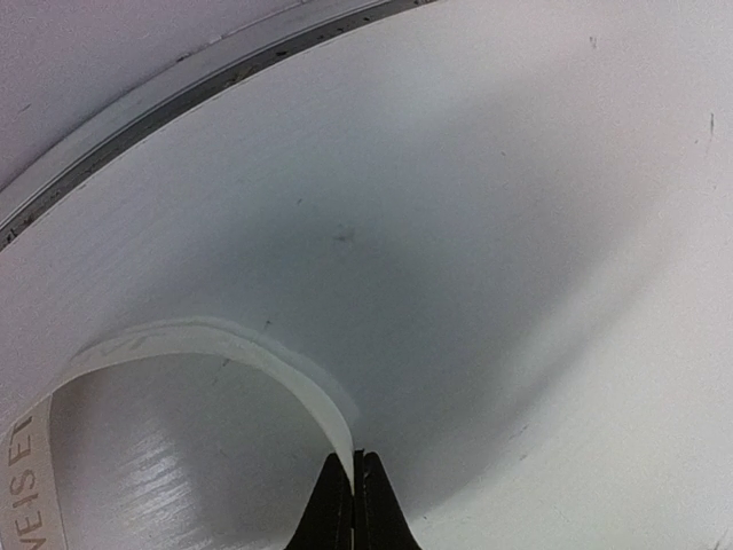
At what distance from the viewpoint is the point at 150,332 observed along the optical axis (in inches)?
3.30

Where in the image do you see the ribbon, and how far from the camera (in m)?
(228,344), 0.088 m

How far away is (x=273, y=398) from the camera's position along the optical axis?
92 millimetres

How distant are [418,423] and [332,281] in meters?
0.046

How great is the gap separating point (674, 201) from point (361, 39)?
0.452ft

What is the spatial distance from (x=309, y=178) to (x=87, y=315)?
65 mm

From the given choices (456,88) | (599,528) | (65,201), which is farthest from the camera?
(599,528)

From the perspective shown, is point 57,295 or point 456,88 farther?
point 456,88

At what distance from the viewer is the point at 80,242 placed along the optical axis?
0.259 feet

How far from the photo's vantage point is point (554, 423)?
0.371ft

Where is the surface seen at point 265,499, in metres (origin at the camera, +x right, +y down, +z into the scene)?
(-0.025, 0.063, 0.092)

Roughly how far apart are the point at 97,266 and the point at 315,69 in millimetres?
73

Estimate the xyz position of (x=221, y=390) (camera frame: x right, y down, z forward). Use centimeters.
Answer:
(-3.3, 3.0, 8.9)

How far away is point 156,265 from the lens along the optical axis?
8.4 centimetres

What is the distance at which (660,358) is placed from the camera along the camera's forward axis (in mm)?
125

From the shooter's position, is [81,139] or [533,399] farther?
[533,399]

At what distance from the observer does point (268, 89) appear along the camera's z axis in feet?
0.286

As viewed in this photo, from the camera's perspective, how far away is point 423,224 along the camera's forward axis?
9.8 cm
